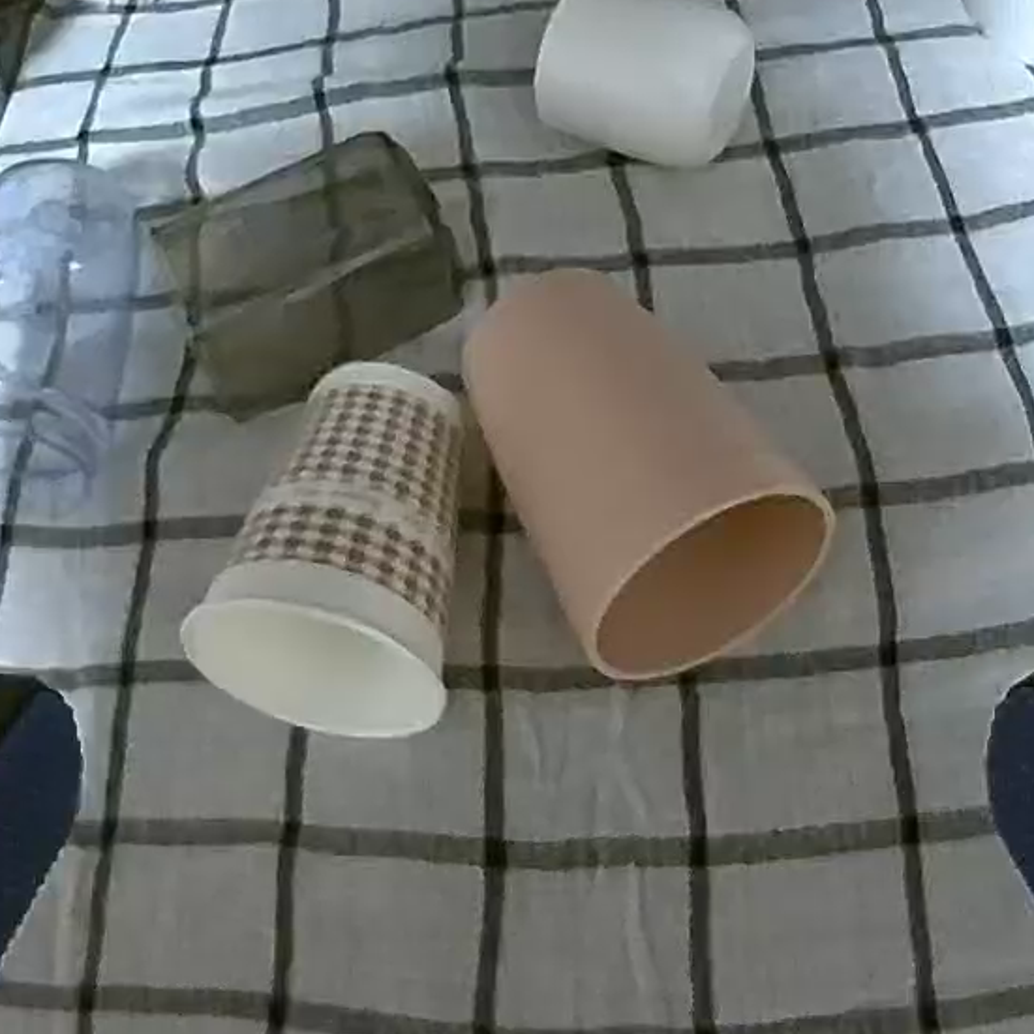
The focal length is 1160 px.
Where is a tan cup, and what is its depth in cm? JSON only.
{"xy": [640, 492], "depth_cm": 27.9}
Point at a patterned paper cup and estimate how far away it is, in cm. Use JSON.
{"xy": [340, 554], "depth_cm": 28.7}
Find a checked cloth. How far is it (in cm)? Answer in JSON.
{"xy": [515, 944], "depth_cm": 27.8}
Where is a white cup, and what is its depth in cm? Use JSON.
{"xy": [640, 60], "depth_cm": 39.9}
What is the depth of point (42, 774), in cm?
10.1
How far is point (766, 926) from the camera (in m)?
0.270
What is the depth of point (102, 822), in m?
0.314
